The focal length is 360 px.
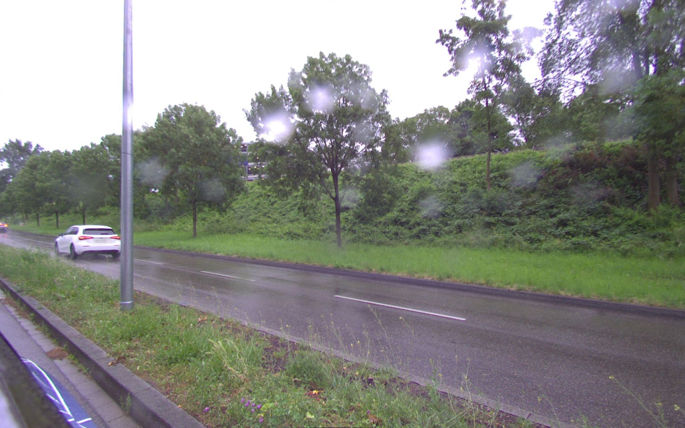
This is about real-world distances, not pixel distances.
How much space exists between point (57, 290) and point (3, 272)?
376cm

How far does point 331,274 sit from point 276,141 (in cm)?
614

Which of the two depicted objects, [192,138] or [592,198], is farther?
[192,138]

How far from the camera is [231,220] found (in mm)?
33902

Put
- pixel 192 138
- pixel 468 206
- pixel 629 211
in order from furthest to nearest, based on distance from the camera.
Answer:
pixel 192 138, pixel 468 206, pixel 629 211

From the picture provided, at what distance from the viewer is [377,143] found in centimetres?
1554

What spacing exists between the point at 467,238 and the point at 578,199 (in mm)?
5380

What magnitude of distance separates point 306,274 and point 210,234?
1933cm

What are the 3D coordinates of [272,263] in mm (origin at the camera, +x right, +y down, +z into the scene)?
(-2613, 1989, 14277)

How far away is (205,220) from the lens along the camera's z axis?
37.5 metres

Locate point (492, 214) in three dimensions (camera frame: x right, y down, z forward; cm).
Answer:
(807, 10, 1845)

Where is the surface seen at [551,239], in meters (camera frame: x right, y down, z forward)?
(8.79, 1.08, 14.63)

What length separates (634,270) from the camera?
10.0 meters

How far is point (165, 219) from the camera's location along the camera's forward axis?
44696 millimetres

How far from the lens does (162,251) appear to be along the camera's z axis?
20.9 meters

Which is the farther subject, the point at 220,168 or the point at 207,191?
the point at 220,168

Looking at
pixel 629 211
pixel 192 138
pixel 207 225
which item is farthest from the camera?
pixel 207 225

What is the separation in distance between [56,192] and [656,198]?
56.3 metres

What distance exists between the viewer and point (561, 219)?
15352 millimetres

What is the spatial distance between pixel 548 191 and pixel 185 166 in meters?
23.3

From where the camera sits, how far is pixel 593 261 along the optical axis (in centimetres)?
1113

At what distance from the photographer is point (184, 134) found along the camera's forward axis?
24.0 meters

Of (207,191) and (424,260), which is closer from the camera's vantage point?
(424,260)
